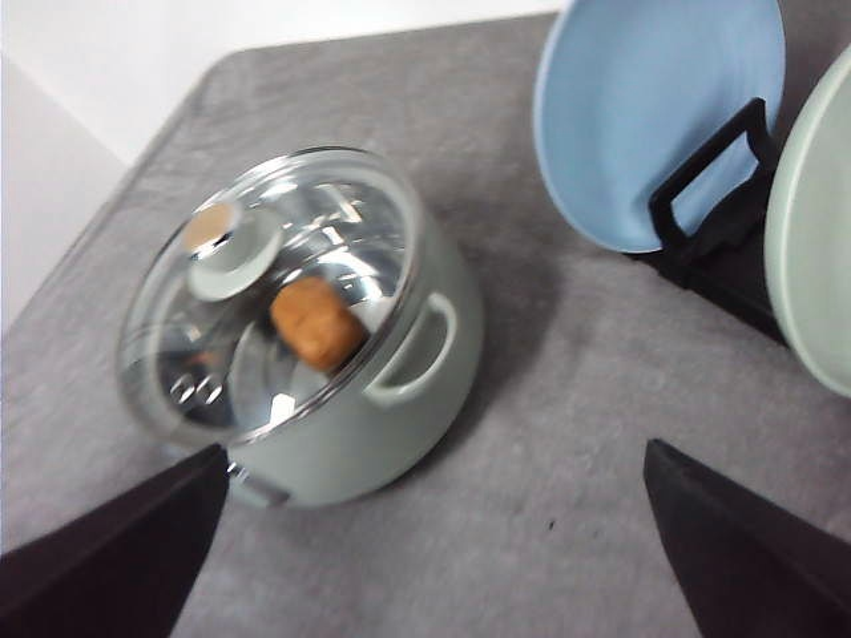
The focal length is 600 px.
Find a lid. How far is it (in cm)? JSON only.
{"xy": [208, 371], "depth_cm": 46.2}
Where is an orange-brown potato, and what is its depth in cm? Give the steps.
Location: (311, 318)
Edges: (289, 344), (342, 302)
Size in the image = sqrt((342 - 289)^2 + (344 - 302)^2) = 68 px
Physical size: about 4.9 cm
Depth = focal length * physical size / size in the image = 600 * 4.9 / 68 = 43.2 cm
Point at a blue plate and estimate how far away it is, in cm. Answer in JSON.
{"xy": [642, 76], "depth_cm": 40.5}
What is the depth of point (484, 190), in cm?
57.0
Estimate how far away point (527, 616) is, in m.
0.360
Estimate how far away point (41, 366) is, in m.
0.719
